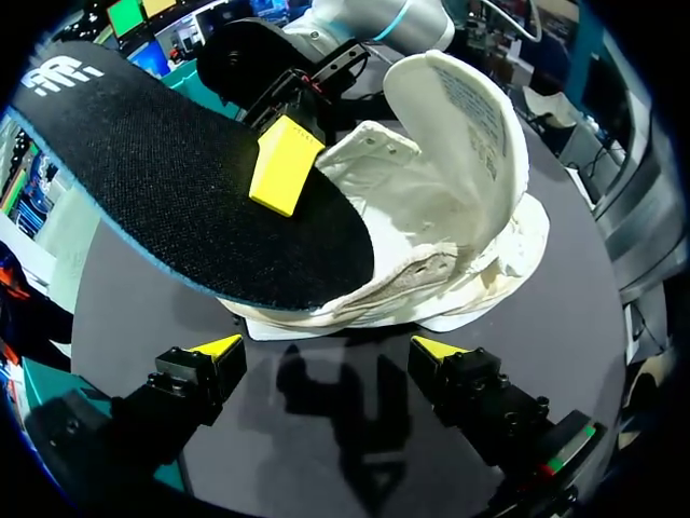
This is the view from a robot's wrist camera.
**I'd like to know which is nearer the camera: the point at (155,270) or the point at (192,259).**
The point at (192,259)

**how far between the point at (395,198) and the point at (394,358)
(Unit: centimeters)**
12.0 cm

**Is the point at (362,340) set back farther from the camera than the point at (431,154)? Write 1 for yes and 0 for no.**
1

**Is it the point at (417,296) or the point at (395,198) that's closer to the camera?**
The point at (417,296)

